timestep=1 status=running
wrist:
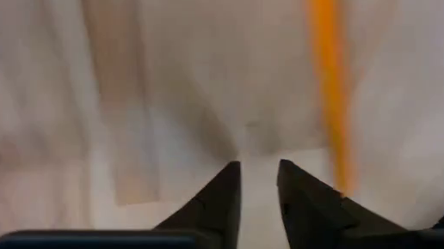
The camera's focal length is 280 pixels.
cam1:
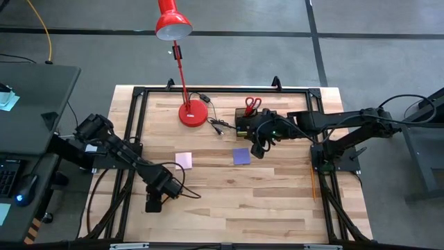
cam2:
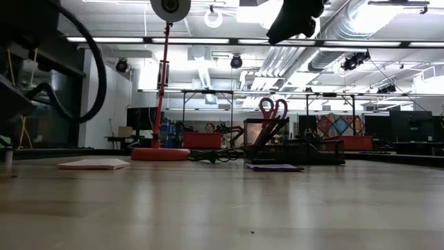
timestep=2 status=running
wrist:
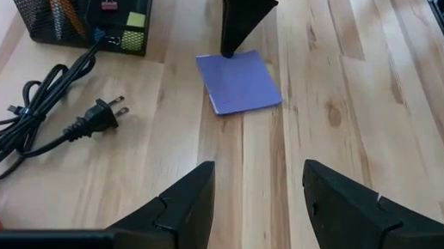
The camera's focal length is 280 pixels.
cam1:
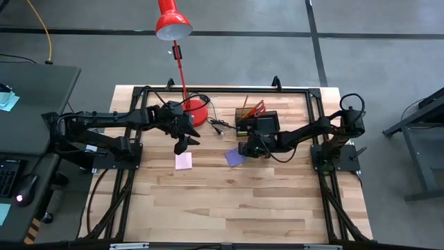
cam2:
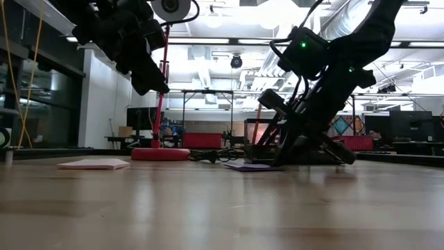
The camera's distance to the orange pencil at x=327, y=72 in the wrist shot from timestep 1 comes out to 91 millimeters.
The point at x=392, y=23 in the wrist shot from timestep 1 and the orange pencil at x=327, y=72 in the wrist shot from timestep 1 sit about 25 millimeters from each other.
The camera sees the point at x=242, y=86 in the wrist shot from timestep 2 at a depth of 304 millimeters.
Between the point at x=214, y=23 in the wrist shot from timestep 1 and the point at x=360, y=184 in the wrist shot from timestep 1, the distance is 117 millimeters.
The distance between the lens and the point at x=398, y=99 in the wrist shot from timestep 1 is 108 millimeters.
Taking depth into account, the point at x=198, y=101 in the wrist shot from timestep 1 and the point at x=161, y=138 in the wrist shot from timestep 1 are 18 millimeters apart.
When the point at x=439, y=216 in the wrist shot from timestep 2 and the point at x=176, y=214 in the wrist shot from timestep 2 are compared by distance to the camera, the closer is the point at x=176, y=214 in the wrist shot from timestep 2.
